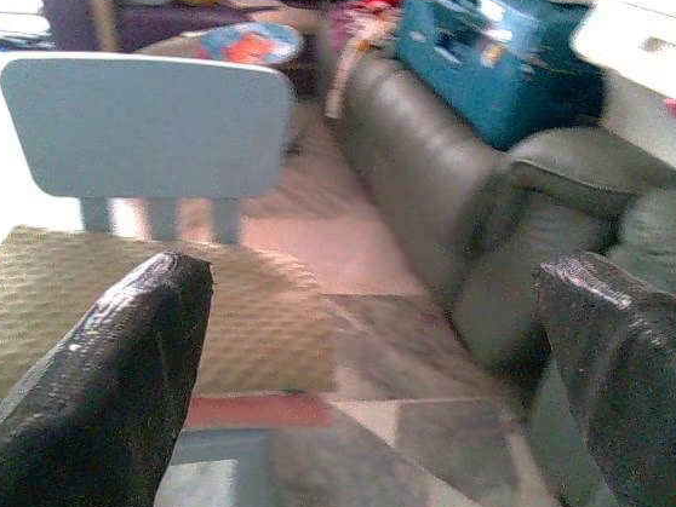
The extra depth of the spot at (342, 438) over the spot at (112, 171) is 28 cm.
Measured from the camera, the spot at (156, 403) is 8 cm away.
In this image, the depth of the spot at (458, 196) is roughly 96 cm.
